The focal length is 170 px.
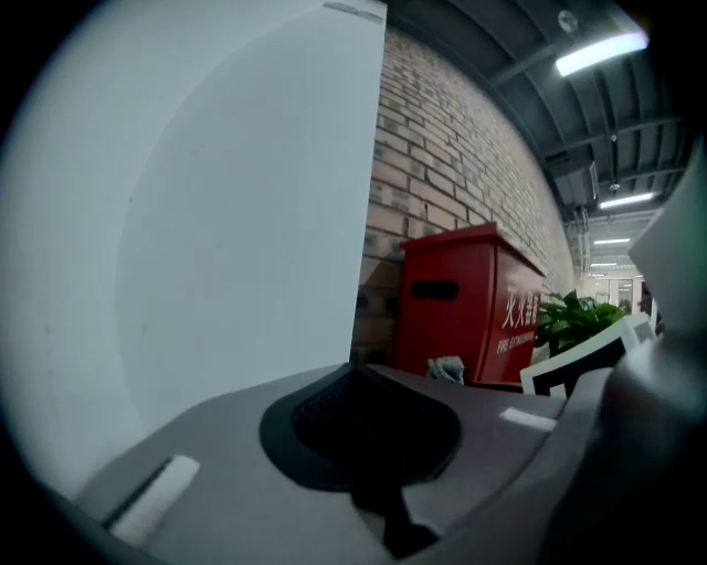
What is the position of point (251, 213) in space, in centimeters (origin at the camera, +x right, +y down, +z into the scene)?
(-6.3, -4.3, 8.9)

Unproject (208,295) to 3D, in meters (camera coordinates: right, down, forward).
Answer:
(-0.084, 0.007, 0.079)

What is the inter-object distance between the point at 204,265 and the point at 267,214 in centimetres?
4.9

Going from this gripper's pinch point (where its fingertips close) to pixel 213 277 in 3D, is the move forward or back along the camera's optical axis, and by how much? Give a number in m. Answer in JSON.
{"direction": "back", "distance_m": 0.030}

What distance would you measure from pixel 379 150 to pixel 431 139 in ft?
0.80

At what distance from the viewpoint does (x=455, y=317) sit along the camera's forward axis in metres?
0.21

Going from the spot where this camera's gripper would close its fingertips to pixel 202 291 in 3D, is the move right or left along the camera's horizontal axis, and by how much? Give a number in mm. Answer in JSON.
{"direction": "left", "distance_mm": 95}

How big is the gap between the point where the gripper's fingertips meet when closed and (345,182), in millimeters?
132

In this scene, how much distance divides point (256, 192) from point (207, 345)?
100 mm

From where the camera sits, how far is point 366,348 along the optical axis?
12.93 inches

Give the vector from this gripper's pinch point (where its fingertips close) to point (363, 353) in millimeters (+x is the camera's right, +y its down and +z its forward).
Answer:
(15, 94, 217)

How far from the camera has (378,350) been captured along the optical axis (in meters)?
0.34

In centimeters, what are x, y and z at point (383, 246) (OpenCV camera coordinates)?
(6.5, -7.5, 34.1)

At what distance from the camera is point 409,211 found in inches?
14.35

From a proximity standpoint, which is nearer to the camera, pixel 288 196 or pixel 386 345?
pixel 288 196

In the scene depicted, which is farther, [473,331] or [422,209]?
[422,209]

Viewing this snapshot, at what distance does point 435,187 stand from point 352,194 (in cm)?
41.4

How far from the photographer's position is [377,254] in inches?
13.21

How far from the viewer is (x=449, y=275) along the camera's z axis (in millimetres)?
229

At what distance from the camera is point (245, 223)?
0.289 feet

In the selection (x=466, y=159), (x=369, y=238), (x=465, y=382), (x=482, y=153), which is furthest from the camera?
(x=482, y=153)

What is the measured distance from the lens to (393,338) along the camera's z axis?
344 mm

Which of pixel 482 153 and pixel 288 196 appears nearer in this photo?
pixel 288 196

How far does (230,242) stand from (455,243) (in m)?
0.26

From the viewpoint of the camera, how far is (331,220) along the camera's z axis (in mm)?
113

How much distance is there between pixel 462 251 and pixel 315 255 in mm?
207

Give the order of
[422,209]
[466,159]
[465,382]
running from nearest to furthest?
1. [465,382]
2. [422,209]
3. [466,159]
